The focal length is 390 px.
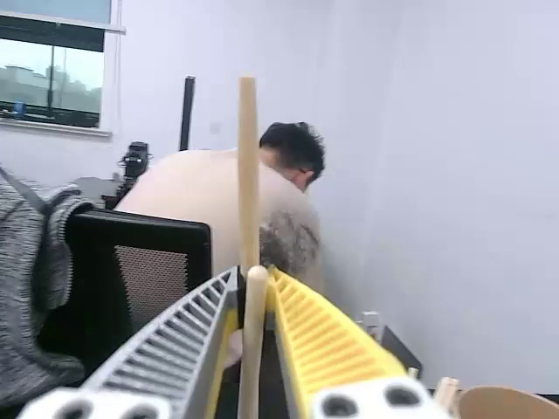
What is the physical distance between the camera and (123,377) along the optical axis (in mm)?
82

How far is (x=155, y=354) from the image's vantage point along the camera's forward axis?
0.290ft

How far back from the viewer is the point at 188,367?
8.6cm

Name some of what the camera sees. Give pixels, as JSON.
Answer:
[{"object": "chopstick", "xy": [247, 175]}]

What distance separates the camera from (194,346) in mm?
93

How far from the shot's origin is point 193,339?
0.315 ft

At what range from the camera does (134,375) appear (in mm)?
82

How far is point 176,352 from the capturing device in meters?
0.090
